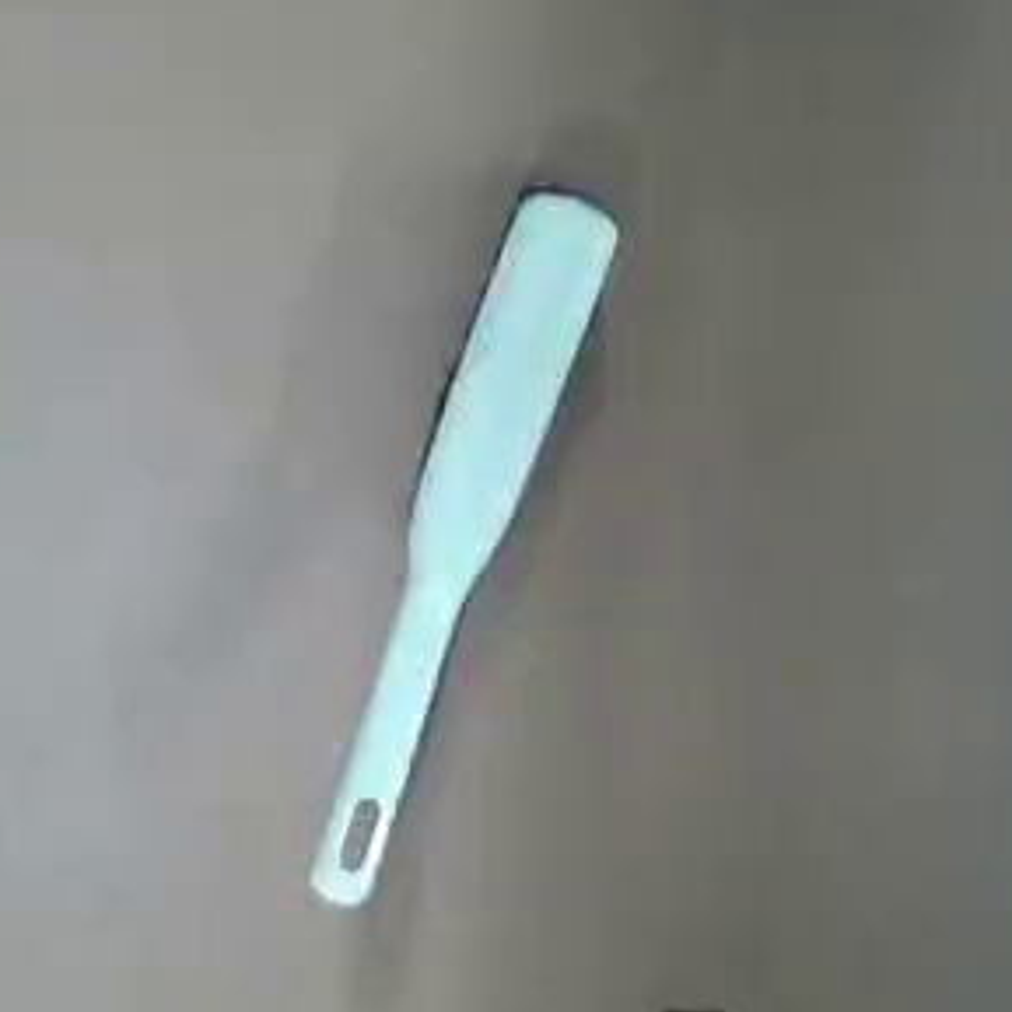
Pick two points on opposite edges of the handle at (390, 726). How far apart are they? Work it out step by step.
Physical size ≈ 12.6 cm
Endpoints: (334, 905), (435, 588)
Apparent size = √((435 - 334)² + (905 - 588)²) = 333 px
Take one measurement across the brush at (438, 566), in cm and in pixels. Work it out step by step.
Physical size ≈ 27.6 cm
Endpoints: (316, 891), (579, 196)
Apparent size = √((579 - 316)² + (891 - 196)²) = 743 px
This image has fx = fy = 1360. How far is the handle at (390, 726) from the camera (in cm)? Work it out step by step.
Depth = focal length × physical size / apparent size = 1360 × 12.6 / 333 = 51.5 cm
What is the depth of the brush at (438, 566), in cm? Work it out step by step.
Depth = focal length × physical size / apparent size = 1360 × 27.6 / 743 = 50.5 cm
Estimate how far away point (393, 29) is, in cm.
52.3
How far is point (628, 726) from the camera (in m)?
0.586
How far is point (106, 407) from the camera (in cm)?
55.7
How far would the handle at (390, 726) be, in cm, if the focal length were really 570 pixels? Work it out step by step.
Depth = focal length × physical size / apparent size = 570 × 12.6 / 333 = 21.6 cm
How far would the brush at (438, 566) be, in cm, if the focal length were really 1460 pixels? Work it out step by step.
Depth = focal length × physical size / apparent size = 1460 × 27.6 / 743 = 54.2 cm
